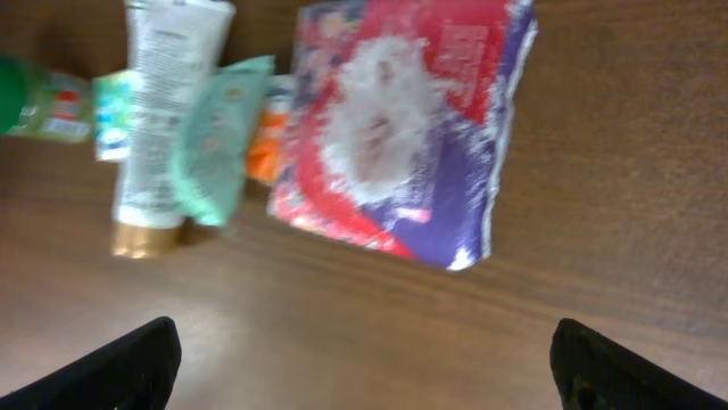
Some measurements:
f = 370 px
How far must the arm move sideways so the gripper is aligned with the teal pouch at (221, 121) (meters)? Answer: Left: 0.095 meters
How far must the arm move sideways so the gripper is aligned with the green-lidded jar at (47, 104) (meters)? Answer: Left: 0.279 meters
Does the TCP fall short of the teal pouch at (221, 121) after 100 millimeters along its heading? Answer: Yes
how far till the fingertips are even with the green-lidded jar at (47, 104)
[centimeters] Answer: 25.6 centimeters
